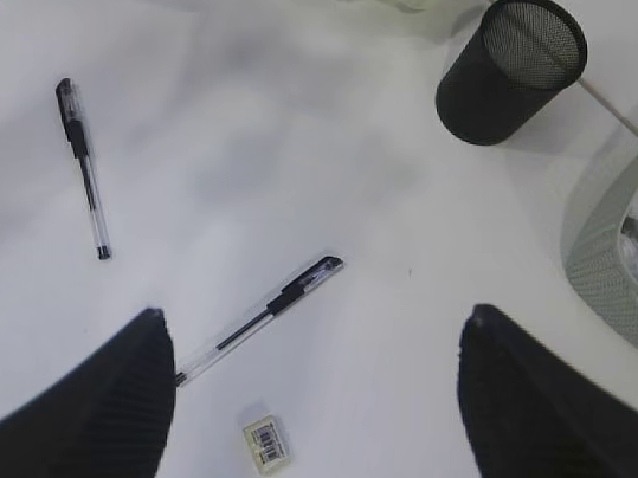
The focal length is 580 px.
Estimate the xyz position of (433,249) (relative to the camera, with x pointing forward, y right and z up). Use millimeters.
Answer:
(477, 94, -8)

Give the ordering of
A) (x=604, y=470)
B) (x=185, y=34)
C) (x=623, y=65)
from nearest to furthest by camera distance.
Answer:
(x=604, y=470)
(x=185, y=34)
(x=623, y=65)

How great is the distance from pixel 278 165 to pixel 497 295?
207 millimetres

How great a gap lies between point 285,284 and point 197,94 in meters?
0.179

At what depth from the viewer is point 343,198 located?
0.478 metres

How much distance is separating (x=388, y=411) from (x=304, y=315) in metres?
0.093

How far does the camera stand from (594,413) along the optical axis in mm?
80

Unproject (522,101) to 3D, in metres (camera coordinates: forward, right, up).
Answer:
(0.428, 0.151, 0.103)

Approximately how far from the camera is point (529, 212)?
1.633 ft

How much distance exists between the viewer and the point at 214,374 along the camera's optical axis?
43.0cm

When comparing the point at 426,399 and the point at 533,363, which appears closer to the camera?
the point at 533,363

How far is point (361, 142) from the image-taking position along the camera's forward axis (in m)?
0.494

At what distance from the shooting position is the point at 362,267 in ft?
1.526

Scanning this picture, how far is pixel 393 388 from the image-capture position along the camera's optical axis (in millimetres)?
444

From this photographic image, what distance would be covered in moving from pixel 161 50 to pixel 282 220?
183 mm

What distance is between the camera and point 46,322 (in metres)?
0.425

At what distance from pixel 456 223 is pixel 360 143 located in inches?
4.13

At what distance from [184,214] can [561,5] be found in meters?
0.419

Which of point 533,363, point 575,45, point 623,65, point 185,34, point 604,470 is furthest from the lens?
point 623,65

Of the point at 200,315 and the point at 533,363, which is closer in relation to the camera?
the point at 533,363

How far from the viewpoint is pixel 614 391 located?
1.534 ft

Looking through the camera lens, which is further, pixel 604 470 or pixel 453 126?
pixel 453 126

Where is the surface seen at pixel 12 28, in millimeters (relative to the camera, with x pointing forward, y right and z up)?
(480, -256, 176)
